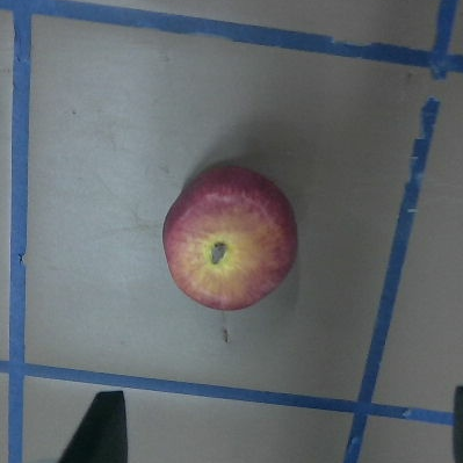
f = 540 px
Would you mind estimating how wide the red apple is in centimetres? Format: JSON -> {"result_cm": 7.5}
